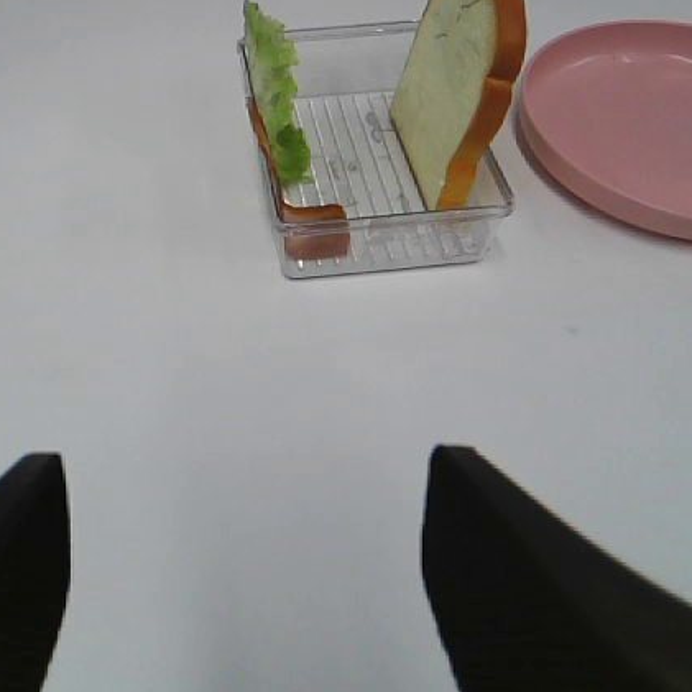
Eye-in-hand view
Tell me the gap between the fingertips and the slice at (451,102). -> approx. 0.400 m
